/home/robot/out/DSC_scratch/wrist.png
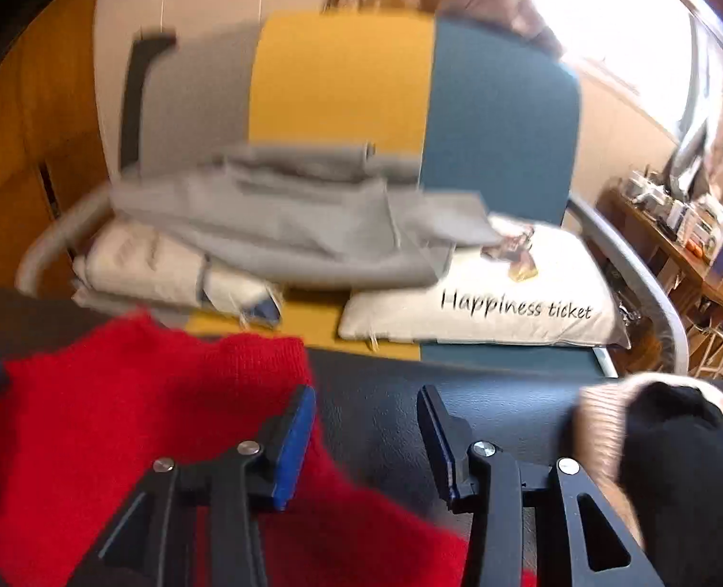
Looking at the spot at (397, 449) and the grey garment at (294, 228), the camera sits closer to the spot at (397, 449).
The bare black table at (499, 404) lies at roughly 6.4 inches from the camera.
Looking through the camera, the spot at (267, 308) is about 15.7 inches away.
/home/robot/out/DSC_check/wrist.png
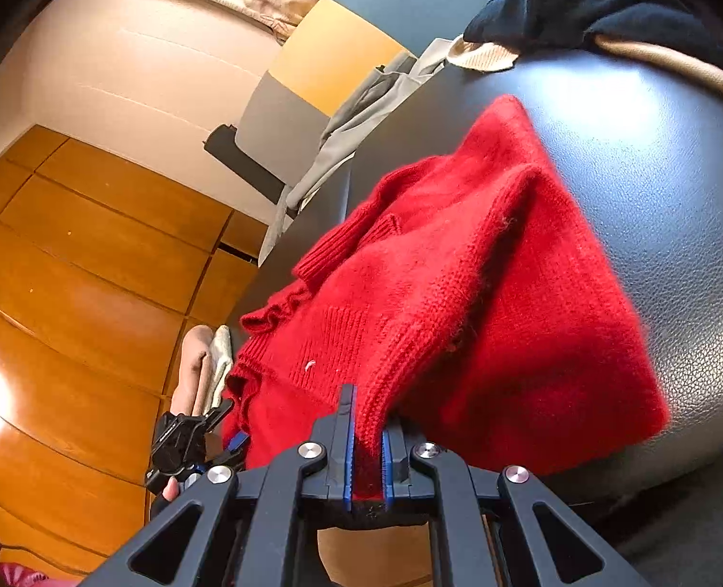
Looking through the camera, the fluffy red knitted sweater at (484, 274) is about 4.7 inches away.
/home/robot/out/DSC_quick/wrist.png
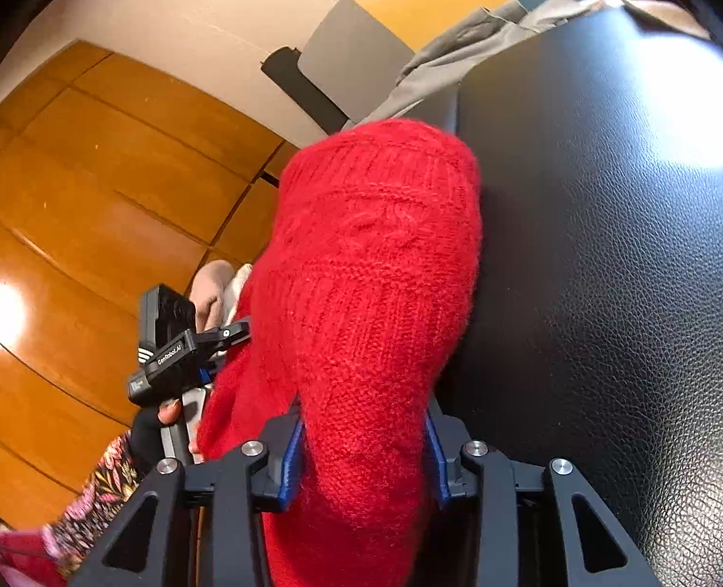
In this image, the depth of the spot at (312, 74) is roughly 34.4 inches.
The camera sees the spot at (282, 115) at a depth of 48.8 inches.
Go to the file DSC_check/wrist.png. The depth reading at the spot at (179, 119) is 42.3 inches.
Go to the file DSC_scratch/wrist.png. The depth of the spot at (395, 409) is 6.4 inches.
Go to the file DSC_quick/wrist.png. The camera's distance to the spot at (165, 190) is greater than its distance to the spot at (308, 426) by 33.8 inches.
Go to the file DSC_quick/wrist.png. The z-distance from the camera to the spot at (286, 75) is 37.2 inches.
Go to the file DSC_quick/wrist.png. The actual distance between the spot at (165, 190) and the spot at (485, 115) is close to 46.8 inches.
